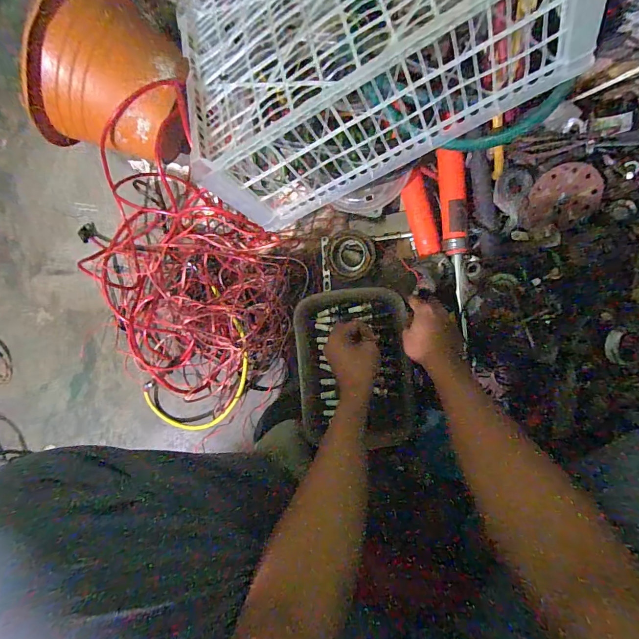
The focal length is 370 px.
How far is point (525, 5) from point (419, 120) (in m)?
0.124

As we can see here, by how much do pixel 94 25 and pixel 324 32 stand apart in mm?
341

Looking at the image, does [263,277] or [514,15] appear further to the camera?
[263,277]

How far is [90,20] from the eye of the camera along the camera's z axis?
49.3cm

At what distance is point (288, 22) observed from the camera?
0.411 m

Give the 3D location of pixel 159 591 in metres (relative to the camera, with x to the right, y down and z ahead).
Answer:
(-0.140, 0.239, 0.325)

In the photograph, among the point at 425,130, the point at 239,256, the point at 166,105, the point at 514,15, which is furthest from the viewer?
the point at 239,256

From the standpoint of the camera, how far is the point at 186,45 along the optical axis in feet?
1.622

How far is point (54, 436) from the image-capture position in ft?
2.222

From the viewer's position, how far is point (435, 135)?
43.4cm

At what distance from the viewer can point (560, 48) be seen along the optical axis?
35.9 centimetres

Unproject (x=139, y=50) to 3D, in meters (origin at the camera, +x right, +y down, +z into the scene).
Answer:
(-0.269, -0.403, 0.555)

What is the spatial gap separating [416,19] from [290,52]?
0.136 meters

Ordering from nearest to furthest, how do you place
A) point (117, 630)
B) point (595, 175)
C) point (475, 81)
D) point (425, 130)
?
point (117, 630), point (475, 81), point (425, 130), point (595, 175)

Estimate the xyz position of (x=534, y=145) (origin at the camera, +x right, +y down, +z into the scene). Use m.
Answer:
(0.285, -0.231, 0.491)

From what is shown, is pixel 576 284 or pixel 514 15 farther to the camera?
pixel 576 284

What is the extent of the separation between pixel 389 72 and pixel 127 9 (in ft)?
1.456

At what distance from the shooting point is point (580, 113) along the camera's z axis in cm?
48.7

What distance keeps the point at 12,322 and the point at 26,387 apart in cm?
12.7

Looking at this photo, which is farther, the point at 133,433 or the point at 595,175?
the point at 133,433

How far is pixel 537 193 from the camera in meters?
0.501

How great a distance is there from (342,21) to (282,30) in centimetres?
7.7

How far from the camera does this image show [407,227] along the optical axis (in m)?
0.595
